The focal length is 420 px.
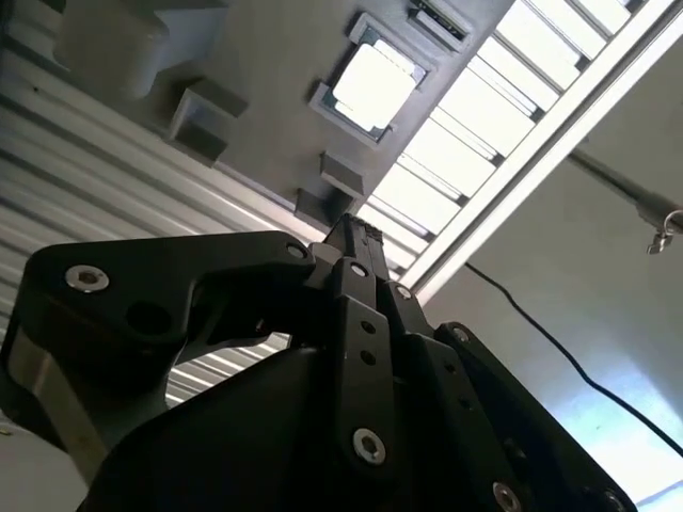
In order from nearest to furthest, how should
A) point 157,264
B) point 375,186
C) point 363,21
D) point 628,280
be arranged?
point 157,264
point 363,21
point 375,186
point 628,280

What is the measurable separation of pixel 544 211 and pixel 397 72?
3.816 ft

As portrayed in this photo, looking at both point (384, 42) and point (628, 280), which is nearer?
point (384, 42)

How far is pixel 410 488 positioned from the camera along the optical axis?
6.7 cm

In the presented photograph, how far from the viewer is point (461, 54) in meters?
0.268

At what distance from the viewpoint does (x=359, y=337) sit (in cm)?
8.6

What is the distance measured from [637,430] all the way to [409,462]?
231.3 centimetres

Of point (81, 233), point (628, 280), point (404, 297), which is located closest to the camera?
point (404, 297)

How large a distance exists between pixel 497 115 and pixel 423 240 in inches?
4.34

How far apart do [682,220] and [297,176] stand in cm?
40.0

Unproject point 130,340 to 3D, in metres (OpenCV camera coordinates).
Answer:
(-0.032, 0.013, 0.064)

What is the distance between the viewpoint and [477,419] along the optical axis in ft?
0.261

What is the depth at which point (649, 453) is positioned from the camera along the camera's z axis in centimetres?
194.0

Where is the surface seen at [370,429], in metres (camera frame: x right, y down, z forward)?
(0.005, 0.027, 0.066)

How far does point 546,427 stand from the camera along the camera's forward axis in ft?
0.297

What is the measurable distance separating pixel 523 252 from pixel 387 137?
3.918 ft

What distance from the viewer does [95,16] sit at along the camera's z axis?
0.136 m

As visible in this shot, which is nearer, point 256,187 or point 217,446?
point 217,446

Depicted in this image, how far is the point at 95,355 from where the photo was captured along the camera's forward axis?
0.066m

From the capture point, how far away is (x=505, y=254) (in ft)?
4.428

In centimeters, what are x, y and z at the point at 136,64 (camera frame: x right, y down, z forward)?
(-7.1, -6.6, 14.5)

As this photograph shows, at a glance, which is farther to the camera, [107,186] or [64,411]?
[107,186]

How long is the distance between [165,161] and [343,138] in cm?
13.3
